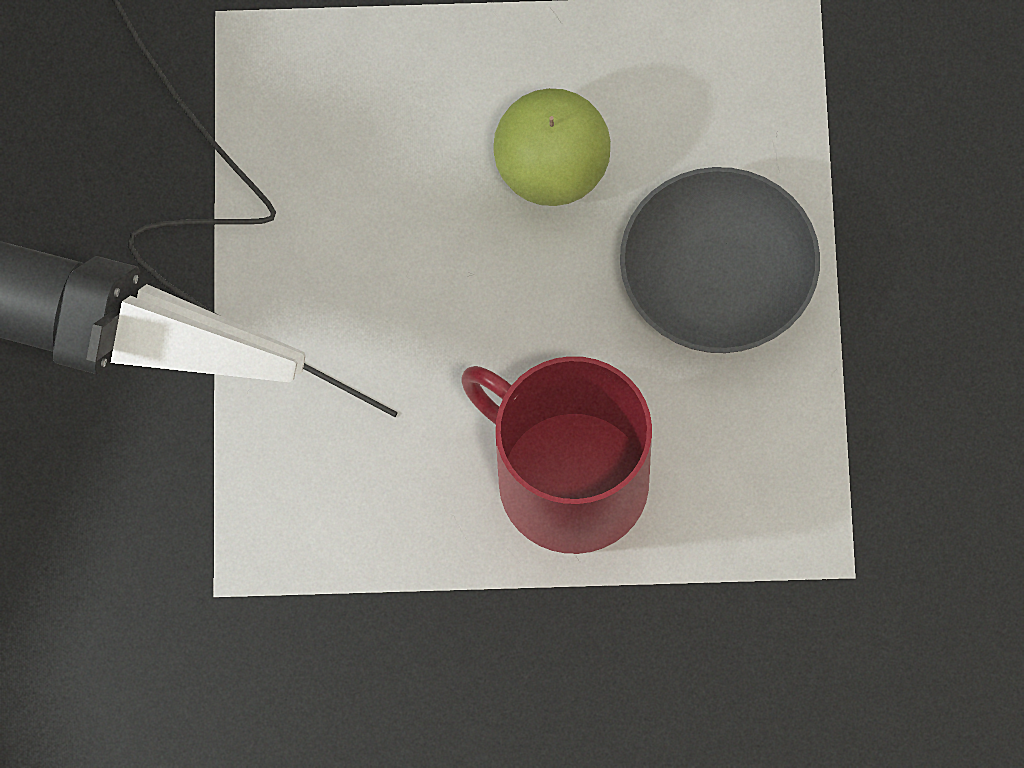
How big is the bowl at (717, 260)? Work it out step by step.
Real size ≈ 12.0 cm
Edges: (620, 260), (819, 260)
Apparent size = 819 - 620 = 199 px
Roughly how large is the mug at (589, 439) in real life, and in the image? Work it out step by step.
Real size ≈ 9.4 cm
Edges: (498, 470), (650, 419)
Apparent size = √((650 - 498)² + (470 - 419)²) = 160 px
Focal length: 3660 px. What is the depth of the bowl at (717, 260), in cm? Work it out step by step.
Depth = focal length × real size / apparent size = 3660 × 12.0 / 199 = 220.7 cm
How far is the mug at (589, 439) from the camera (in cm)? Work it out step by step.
Depth = focal length × real size / apparent size = 3660 × 9.4 / 160 = 215.0 cm
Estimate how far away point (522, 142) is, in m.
2.207
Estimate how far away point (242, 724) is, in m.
2.149
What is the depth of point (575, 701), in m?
2.150
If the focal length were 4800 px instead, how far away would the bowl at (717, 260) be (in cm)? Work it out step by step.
Depth = focal length × real size / apparent size = 4800 × 12.0 / 199 = 289.4 cm
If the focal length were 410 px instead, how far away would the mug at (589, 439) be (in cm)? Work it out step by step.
Depth = focal length × real size / apparent size = 410 × 9.4 / 160 = 24.1 cm
